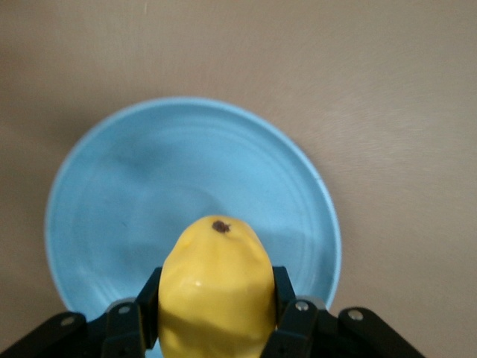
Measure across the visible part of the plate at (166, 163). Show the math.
Actual span ≈ 19.3 cm
Opposite edges: (46, 213), (330, 198)
Span in pixels = √((330 - 46)² + (213 - 198)²) = 284 px
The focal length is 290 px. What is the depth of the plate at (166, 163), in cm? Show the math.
Distance = focal length × actual span / span in pixels = 290 × 19.3 / 284 = 19.7 cm
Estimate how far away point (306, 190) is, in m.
0.185
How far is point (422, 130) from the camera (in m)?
0.182
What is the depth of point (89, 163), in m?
0.198
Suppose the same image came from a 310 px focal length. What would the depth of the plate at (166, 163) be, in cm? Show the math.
Distance = focal length × actual span / span in pixels = 310 × 19.3 / 284 = 21.1 cm
